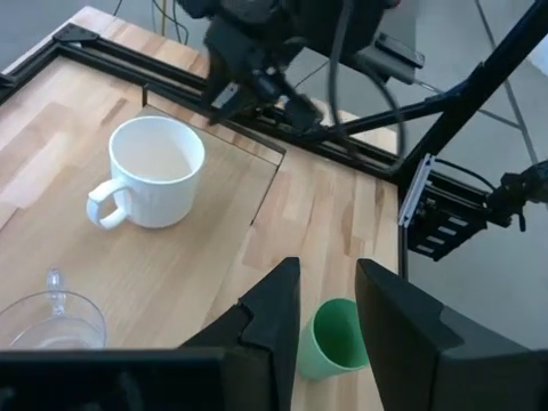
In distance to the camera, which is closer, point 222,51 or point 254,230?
point 222,51

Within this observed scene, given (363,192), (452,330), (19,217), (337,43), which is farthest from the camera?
(363,192)

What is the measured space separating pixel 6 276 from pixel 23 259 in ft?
0.093

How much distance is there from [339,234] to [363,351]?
0.852 feet

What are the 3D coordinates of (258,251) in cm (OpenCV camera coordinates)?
(-2.4, 7.7, 61.6)

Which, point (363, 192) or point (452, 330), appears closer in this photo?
point (452, 330)

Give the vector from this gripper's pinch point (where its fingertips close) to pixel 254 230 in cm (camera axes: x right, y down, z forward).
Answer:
(-5.0, 2.2, 52.7)

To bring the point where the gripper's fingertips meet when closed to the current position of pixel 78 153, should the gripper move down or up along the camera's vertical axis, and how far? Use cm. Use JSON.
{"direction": "up", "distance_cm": 10.7}

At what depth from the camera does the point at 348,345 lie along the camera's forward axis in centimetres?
47.7

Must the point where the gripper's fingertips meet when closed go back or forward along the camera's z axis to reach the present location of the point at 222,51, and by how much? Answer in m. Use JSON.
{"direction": "forward", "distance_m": 0.256}

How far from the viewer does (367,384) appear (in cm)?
56.7

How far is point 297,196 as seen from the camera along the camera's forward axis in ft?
2.320

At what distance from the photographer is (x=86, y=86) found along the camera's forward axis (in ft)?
2.381

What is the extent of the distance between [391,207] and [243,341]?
0.746 meters

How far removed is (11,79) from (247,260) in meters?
0.511

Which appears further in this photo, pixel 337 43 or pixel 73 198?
pixel 73 198

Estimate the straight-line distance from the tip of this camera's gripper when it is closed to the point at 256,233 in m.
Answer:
0.527

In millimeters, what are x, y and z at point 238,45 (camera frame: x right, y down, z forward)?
(-34, -153, 355)

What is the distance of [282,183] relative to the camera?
716 millimetres

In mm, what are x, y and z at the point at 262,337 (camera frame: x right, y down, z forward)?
(-2, 22, 61)

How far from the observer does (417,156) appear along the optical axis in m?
0.744

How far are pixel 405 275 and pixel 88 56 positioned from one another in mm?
749

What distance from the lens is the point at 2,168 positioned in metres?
0.579

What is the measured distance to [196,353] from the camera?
3.6 centimetres

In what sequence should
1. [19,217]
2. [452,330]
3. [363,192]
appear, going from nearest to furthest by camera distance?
[452,330] → [19,217] → [363,192]

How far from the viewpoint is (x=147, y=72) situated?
30.66 inches

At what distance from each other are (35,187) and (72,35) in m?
0.376
